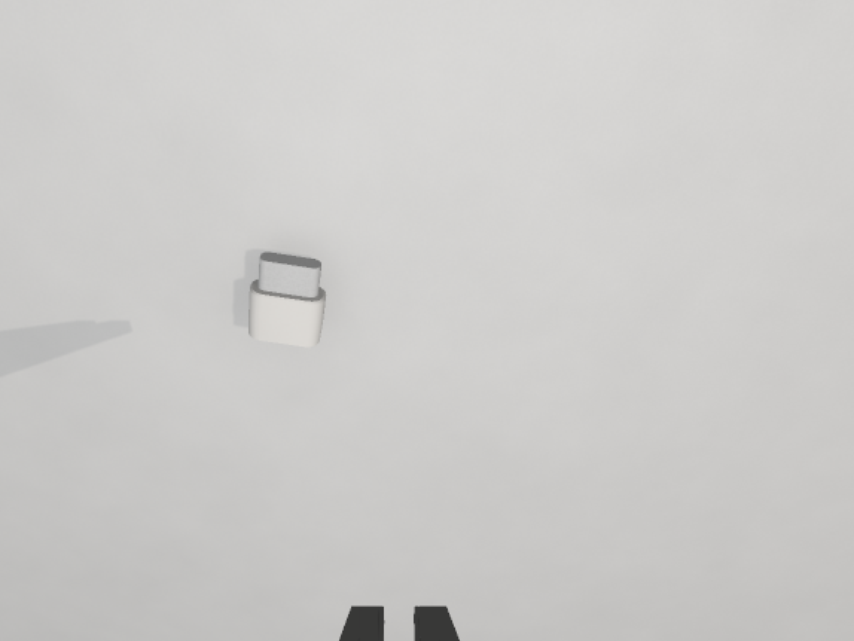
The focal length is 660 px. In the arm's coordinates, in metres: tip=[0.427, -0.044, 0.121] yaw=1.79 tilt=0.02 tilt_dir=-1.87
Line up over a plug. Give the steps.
Plug: at (287, 301)
Spot straight below the gripper: (403, 272)
Error right in the image ≈ -0.037 m
Error up in the image ≈ -0.004 m
Image right, in the arm's axes = (cos(yaw), sin(yaw)) = (cos(1.79), sin(1.79)) = (-0.217, 0.976)
Image up, in the arm's axes = (-sin(yaw), cos(yaw)) = (-0.976, -0.217)
Move = error right * image right + error up * image up = -0.037 * (-0.217, 0.976) + (-0.004) * (-0.976, -0.217) = (0.012, -0.035) m
Target = tip + move = (0.427, -0.044) + (0.012, -0.035) = (0.439, -0.079) m
Distance to move = sqrt(0.012^2 + (-0.035)^2) = 0.037 m
Lined up already (within 0.02 m)? 0.037 >= 0.02, so no
